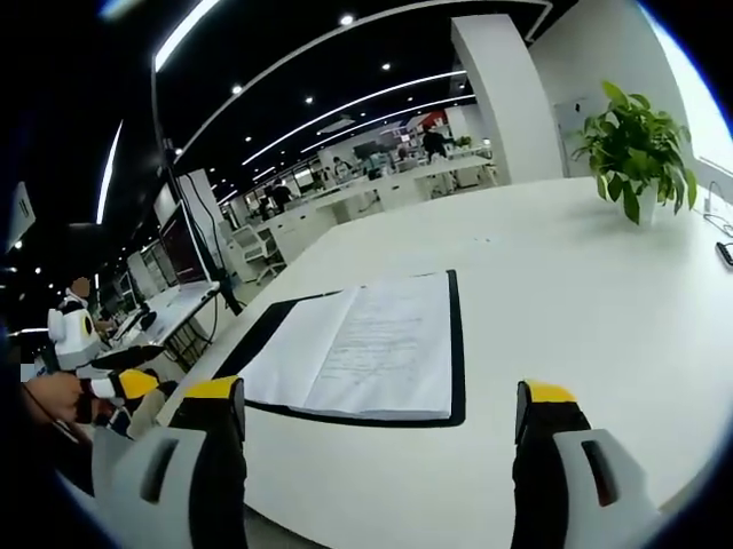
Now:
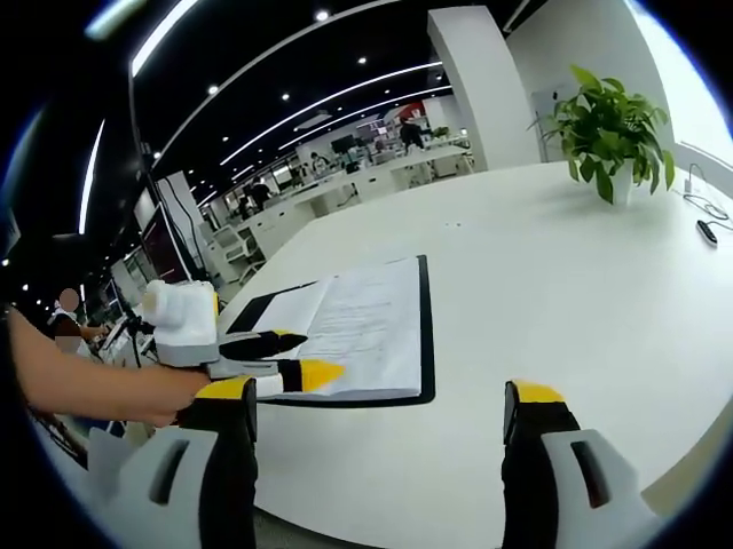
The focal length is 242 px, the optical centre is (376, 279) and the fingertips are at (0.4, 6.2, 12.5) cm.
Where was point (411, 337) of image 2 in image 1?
[442, 357]
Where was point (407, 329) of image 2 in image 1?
[438, 349]
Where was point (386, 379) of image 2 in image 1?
[417, 400]
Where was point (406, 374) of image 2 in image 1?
[437, 396]
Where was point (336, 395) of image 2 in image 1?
[362, 413]
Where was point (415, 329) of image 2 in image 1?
[446, 349]
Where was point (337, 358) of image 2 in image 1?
[364, 375]
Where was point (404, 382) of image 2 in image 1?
[436, 404]
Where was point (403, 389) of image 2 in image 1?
[435, 411]
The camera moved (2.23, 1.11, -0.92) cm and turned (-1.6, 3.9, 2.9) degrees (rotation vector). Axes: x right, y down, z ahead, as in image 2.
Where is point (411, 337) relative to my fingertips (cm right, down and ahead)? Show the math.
In image 1: (442, 357)
Lens distortion: too large to triangulate
Depth ~ 29.4 cm
Right of the camera ~ 4.5 cm
Down from the camera ~ 7.3 cm
From the fingertips = (right, down, depth) - fingertips = (4.5, 7.3, 29.4) - (0.4, 6.2, 12.5) = (4.1, 1.1, 16.9) cm
Between the fingers? no
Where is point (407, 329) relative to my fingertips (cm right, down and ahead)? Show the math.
In image 1: (438, 349)
Lens distortion: too large to triangulate
Depth ~ 31.1 cm
Right of the camera ~ 4.1 cm
Down from the camera ~ 6.6 cm
From the fingertips = (right, down, depth) - fingertips = (4.1, 6.6, 31.1) - (0.4, 6.2, 12.5) = (3.7, 0.4, 18.6) cm
Between the fingers? no
